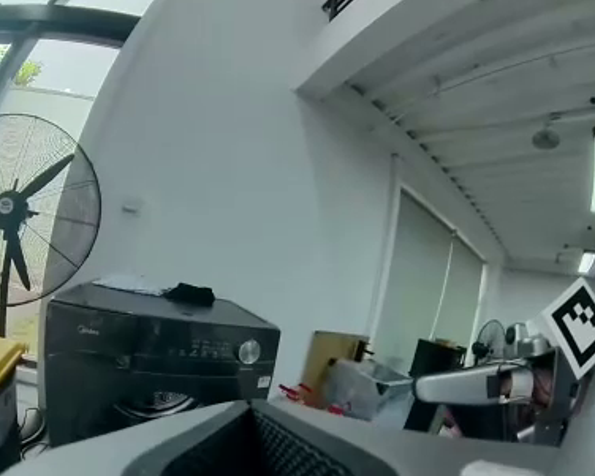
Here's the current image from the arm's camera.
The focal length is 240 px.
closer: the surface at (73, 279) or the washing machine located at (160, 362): washing machine located at (160, 362)
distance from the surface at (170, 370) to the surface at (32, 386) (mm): 1442
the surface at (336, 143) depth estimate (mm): 1935
